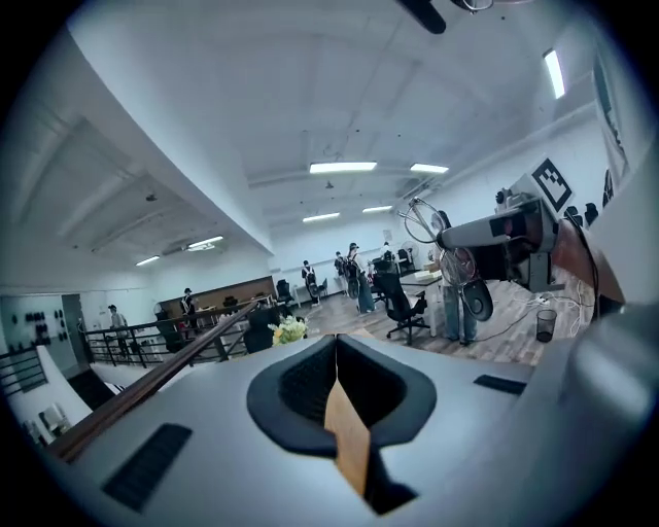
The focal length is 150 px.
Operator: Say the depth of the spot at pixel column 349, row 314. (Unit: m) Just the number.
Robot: 3.85
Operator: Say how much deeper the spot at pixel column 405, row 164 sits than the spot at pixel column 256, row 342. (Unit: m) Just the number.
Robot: 2.90
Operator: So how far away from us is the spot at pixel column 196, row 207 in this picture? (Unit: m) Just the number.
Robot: 1.23
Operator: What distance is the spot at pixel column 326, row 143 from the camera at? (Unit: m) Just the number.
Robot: 2.78
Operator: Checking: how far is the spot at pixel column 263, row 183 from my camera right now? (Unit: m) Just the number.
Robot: 3.27
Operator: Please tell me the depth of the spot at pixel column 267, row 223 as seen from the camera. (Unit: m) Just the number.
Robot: 5.32
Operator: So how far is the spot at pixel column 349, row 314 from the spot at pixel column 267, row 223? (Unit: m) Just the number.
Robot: 4.17
